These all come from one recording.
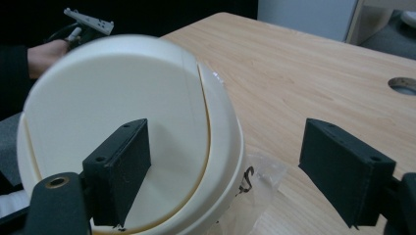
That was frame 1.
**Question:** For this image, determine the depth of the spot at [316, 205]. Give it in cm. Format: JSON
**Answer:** {"value_cm": 22.8}

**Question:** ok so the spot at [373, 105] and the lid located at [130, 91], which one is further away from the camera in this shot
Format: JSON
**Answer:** {"value": "spot at [373, 105]"}

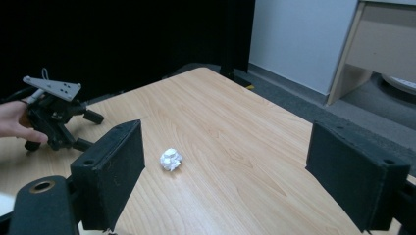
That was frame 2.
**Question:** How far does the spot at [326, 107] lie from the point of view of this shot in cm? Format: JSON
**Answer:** {"value_cm": 155.7}

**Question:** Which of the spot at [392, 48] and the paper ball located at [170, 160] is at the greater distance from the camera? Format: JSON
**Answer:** {"value": "spot at [392, 48]"}

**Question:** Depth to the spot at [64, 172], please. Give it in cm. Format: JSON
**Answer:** {"value_cm": 39.1}

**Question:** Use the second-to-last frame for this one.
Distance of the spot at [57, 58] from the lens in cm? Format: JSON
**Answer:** {"value_cm": 36.7}

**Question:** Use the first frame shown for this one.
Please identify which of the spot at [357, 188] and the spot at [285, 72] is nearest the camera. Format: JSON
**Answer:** {"value": "spot at [357, 188]"}

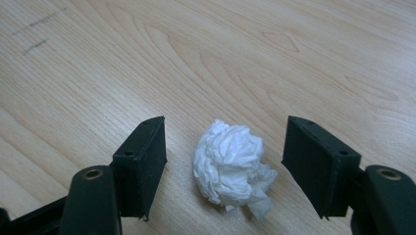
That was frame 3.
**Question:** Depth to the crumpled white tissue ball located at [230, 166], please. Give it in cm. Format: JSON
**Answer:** {"value_cm": 8.5}

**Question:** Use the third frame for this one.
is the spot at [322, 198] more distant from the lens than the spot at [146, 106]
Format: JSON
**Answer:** {"value": false}

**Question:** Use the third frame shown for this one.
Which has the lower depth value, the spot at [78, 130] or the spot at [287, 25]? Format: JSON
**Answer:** {"value": "spot at [78, 130]"}

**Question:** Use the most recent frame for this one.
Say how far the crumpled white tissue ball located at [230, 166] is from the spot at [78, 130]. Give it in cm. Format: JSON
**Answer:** {"value_cm": 8.9}

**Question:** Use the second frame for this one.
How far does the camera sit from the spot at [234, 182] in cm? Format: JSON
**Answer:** {"value_cm": 35.5}

